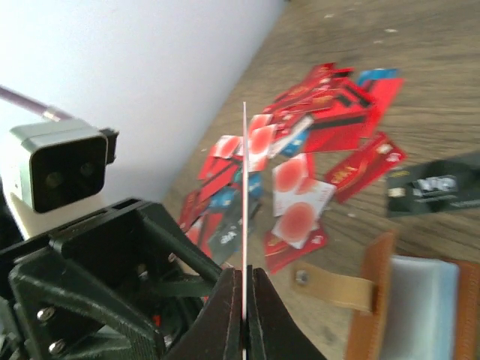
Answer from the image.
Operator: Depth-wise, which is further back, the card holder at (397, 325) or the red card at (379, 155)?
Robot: the red card
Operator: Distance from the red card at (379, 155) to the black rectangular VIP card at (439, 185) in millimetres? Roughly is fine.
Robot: 74 millimeters
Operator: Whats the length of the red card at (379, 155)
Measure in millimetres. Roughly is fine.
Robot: 78 millimeters
